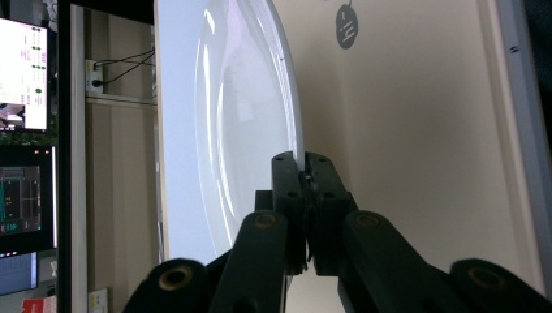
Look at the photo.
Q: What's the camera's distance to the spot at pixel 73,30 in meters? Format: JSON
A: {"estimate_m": 1.34}
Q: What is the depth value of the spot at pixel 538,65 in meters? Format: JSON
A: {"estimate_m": 0.13}
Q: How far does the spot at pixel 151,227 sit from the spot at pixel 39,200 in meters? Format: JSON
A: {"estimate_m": 0.65}
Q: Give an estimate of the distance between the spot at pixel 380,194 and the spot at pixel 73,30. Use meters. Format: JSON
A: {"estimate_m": 1.67}
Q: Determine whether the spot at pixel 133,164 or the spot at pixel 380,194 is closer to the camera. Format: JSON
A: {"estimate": "spot at pixel 380,194"}
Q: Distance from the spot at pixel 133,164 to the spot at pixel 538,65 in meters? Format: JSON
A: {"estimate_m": 1.72}
